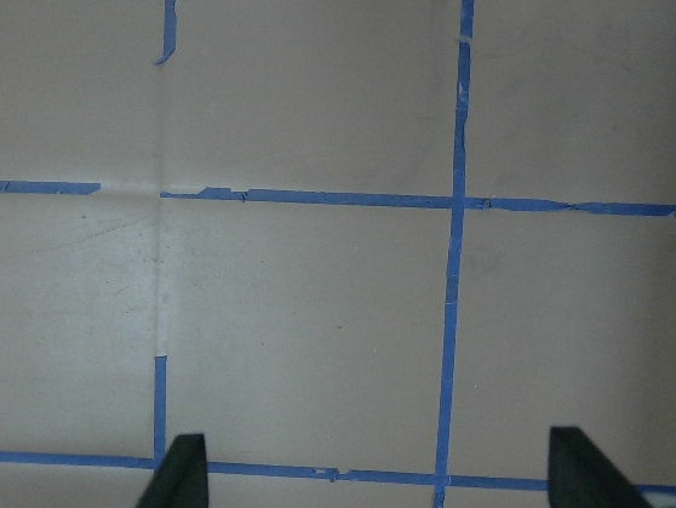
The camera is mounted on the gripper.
How far into the scene is the surface at x=505, y=377, counting from the camera? ~19 inches
How far back from the lens is the surface at x=27, y=274? ~19 inches
Estimate depth: the surface at x=387, y=490. ~19 inches
Is the surface at x=362, y=452 nearer than 9 inches to the camera or not? no
How far back from the lens is the surface at x=93, y=3? ~18 inches
How far off is the surface at x=539, y=173 from whoever took this picture? ~18 inches
What is the depth value of the surface at x=85, y=43? ~18 inches
